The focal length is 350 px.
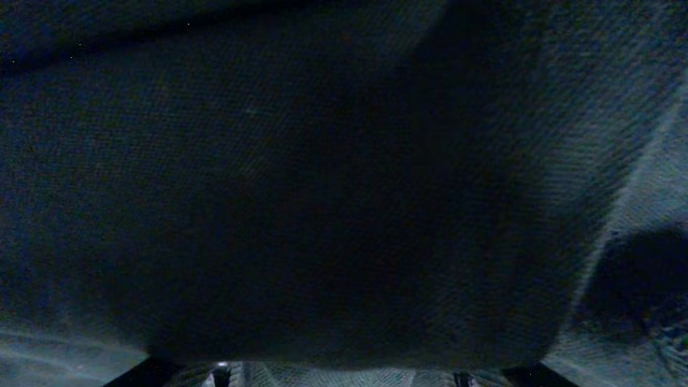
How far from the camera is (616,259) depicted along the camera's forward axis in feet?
0.26

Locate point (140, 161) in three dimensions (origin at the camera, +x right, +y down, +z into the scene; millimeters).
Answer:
(-41, -6, 71)

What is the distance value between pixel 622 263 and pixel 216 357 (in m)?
0.10

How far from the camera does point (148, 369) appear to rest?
0.06 meters

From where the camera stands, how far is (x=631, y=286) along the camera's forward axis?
79mm

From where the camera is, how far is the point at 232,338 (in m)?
0.08

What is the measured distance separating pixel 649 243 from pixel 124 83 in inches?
4.60

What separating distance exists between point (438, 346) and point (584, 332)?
0.124 ft

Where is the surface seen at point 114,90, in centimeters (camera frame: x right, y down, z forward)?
(-4.4, -2.0, 6.8)

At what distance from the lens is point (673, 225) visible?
0.08 m

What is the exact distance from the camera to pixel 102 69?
67mm

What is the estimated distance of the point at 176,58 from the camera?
0.213 ft

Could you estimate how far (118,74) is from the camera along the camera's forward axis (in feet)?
0.22

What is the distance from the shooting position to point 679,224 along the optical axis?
0.248ft

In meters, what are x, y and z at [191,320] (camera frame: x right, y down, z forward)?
(-0.034, 0.029, 0.079)
